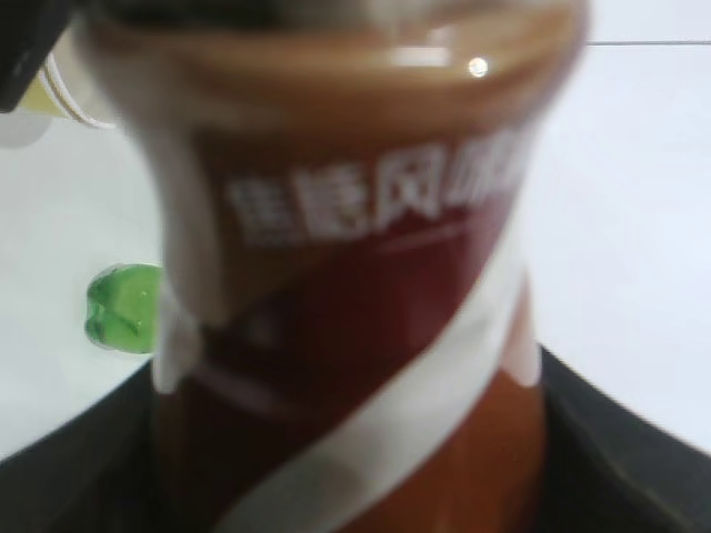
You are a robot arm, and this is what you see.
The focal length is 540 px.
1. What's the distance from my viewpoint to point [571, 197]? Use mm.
361 mm.
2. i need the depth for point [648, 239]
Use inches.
14.0 in.
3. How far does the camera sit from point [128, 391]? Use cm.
8.8 cm.
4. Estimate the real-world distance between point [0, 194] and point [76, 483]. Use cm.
30.0 cm.
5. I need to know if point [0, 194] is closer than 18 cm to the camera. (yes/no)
No.
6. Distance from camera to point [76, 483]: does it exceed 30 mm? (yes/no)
Yes.
